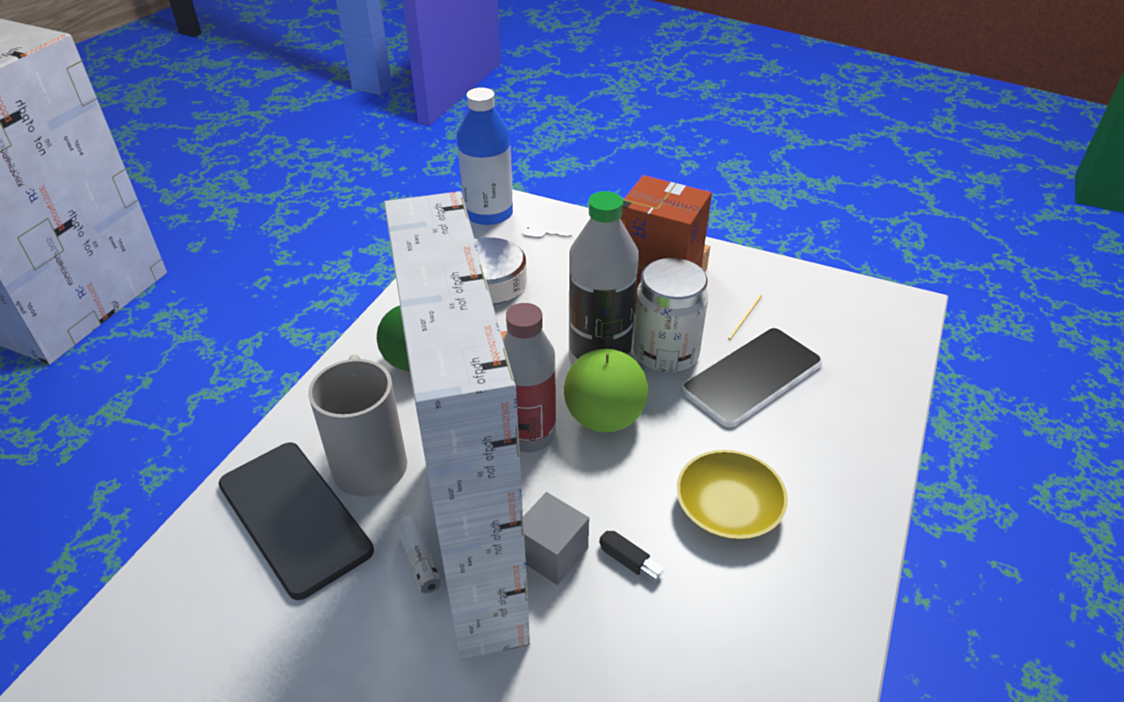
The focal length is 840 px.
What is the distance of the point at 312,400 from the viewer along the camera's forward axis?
0.673m

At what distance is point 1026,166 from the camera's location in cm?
245.1

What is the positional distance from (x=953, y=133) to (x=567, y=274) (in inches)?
82.96

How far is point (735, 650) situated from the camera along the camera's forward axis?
625 mm

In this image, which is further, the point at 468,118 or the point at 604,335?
the point at 468,118

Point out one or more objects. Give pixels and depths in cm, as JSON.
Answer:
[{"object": "phone", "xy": [751, 376], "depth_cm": 82.4}, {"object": "bottle", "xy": [485, 161], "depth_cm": 96.8}]

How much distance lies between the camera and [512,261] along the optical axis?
916 mm

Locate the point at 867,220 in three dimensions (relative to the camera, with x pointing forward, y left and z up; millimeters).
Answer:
(2249, -814, 348)

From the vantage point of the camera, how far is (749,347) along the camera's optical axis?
0.854m

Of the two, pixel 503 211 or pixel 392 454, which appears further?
pixel 503 211

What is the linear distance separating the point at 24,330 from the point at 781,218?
1.820m

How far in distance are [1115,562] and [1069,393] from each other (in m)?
0.425

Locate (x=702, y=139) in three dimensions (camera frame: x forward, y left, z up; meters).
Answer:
(2.567, -0.429, 0.643)

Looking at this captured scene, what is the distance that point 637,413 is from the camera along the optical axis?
75.4 centimetres

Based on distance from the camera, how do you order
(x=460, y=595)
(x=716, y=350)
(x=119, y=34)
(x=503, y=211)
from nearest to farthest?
1. (x=460, y=595)
2. (x=716, y=350)
3. (x=503, y=211)
4. (x=119, y=34)

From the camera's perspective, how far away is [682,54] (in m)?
3.012

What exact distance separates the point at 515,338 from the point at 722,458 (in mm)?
214

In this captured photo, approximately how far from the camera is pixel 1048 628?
138.7 cm
